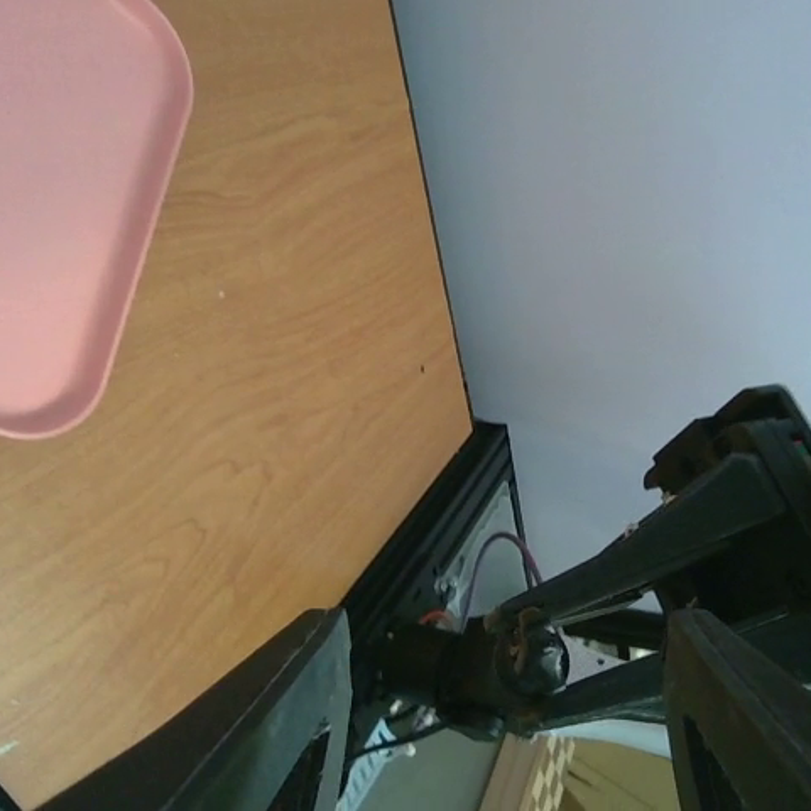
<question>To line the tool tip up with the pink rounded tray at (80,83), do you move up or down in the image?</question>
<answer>up</answer>
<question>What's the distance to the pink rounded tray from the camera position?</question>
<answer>30.3 centimeters</answer>
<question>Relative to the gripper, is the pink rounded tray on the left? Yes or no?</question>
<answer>yes</answer>
